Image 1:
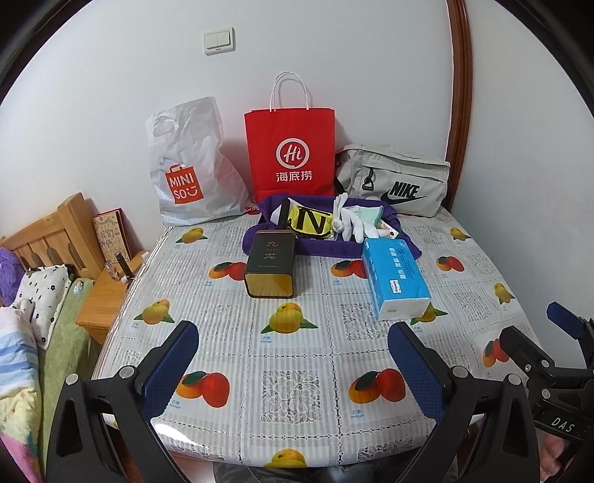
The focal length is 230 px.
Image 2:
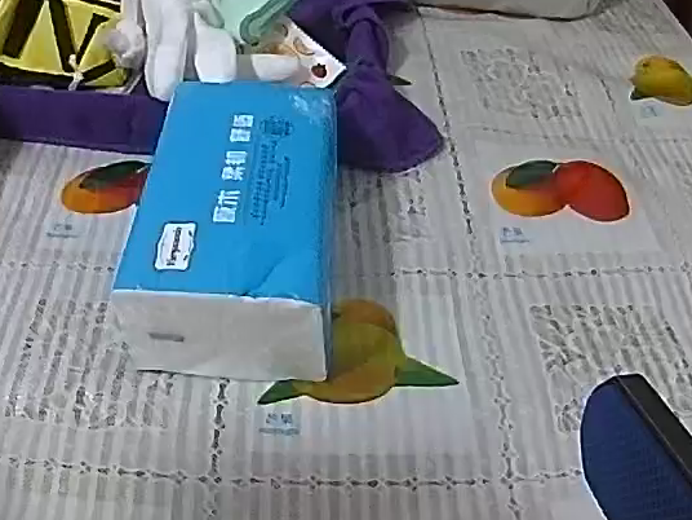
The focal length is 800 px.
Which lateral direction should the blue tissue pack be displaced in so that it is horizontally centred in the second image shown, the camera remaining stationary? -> right
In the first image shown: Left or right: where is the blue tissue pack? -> right
